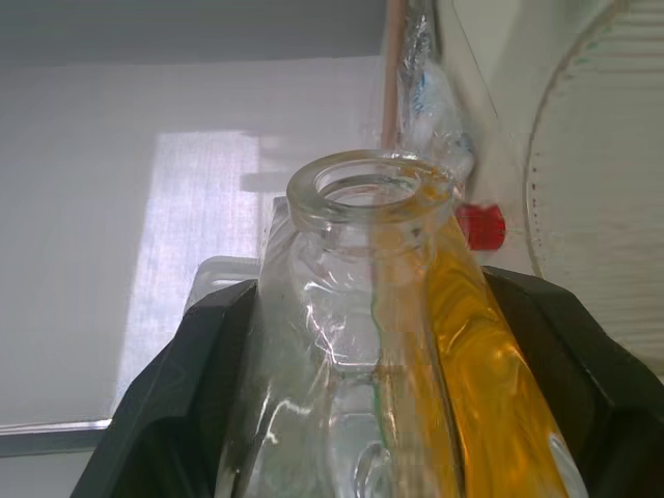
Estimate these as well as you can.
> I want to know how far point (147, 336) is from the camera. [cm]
about 74.1 centimetres
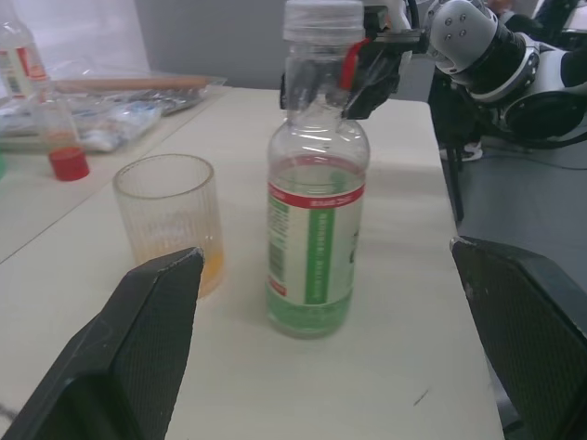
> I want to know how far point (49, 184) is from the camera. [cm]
about 43.1 centimetres
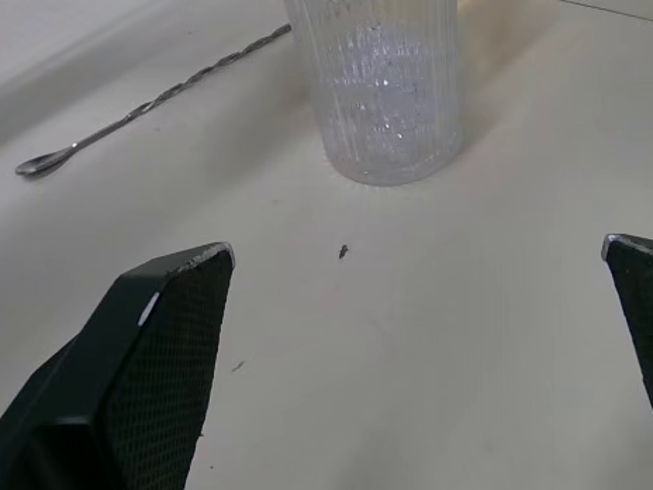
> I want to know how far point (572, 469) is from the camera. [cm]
about 15.5 centimetres
